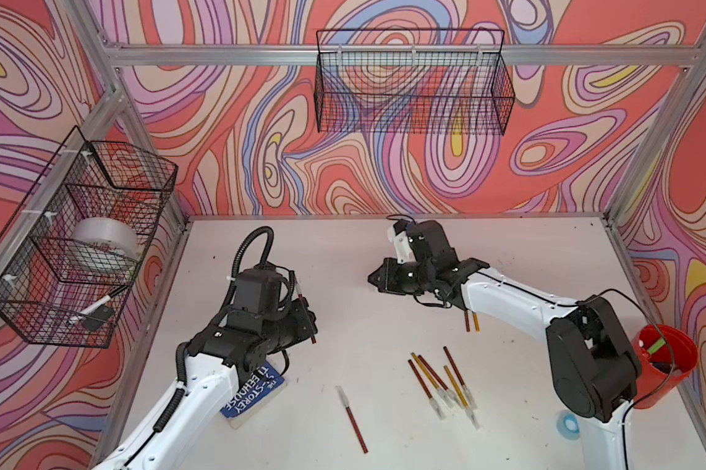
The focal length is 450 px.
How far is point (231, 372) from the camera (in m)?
0.54
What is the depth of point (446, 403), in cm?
89.8
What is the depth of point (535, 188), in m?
1.22
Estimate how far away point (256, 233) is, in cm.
63.5
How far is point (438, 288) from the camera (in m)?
0.74
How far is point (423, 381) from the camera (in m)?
0.93
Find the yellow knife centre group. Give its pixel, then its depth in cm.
(413, 355), 96.7 cm
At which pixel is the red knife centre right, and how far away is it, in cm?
(469, 396), 90.6 cm
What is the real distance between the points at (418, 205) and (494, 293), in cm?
62.8
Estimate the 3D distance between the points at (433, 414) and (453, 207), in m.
0.59
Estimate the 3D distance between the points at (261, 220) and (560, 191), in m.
0.82
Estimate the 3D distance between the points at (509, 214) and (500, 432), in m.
0.62
